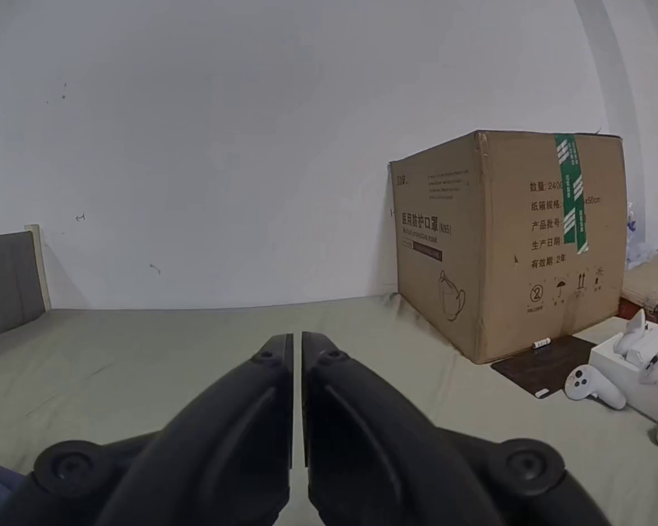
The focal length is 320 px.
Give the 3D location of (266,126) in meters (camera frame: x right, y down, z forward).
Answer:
(-0.224, -0.495, 1.065)

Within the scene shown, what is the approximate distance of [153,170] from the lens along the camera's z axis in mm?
1037

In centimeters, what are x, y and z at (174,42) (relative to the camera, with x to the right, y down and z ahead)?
(-60.5, -86.1, 94.2)

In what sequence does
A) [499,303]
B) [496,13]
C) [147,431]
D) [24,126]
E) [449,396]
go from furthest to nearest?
[496,13]
[24,126]
[499,303]
[449,396]
[147,431]

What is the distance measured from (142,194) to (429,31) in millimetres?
1368

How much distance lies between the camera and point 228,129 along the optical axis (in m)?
1.048

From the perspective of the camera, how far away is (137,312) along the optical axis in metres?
1.079

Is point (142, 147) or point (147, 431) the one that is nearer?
point (147, 431)

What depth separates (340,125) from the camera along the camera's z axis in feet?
3.611

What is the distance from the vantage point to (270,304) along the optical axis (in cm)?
119.4

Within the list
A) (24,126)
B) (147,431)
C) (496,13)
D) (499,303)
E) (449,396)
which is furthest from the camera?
(496,13)

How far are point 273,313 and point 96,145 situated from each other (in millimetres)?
972

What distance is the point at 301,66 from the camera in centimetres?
103.6

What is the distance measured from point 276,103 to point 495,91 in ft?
3.196

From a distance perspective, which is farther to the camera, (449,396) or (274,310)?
(274,310)

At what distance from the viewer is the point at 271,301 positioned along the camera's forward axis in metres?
1.191

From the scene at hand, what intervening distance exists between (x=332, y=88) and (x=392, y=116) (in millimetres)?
255

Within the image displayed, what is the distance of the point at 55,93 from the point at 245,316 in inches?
50.64

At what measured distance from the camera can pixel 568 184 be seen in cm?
59.4

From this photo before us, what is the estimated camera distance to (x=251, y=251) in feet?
3.761

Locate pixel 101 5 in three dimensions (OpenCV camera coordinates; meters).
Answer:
(-1.013, -1.120, 0.835)

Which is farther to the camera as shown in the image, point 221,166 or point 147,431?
point 221,166

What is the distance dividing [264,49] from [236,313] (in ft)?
3.288
